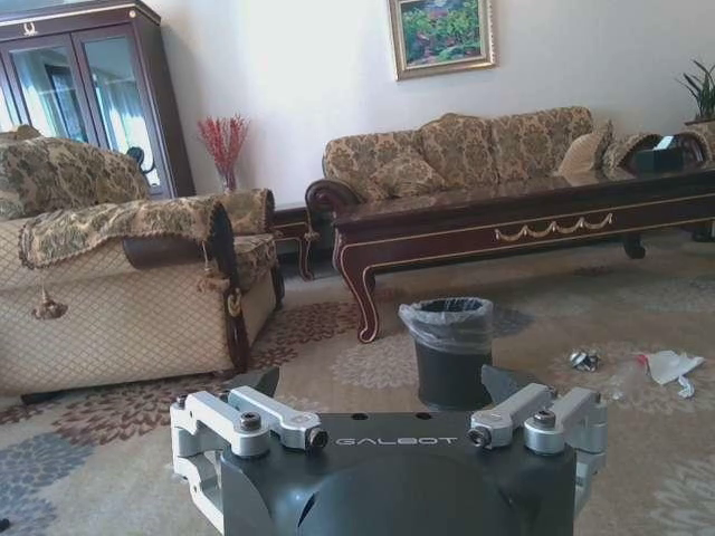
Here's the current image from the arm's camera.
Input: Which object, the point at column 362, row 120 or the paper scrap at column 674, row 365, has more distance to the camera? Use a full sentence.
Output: Ranking the point at column 362, row 120 and the paper scrap at column 674, row 365 by depth, the farther comes out as the point at column 362, row 120.
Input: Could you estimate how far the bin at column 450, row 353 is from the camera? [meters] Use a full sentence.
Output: The camera sees the bin at column 450, row 353 at a depth of 1.17 m.
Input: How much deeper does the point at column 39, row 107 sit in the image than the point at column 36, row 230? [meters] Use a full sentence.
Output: The depth offset of the point at column 39, row 107 relative to the point at column 36, row 230 is 1.89 m.
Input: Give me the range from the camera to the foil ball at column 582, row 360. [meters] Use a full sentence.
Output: Along the camera's viewing axis, the foil ball at column 582, row 360 is 1.32 m out.
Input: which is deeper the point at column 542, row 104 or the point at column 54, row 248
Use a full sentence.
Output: As for the point at column 542, row 104 and the point at column 54, row 248, the farther away is the point at column 542, row 104.
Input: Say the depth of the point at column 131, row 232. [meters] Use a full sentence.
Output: From the viewpoint of this photo, the point at column 131, row 232 is 1.33 m away.
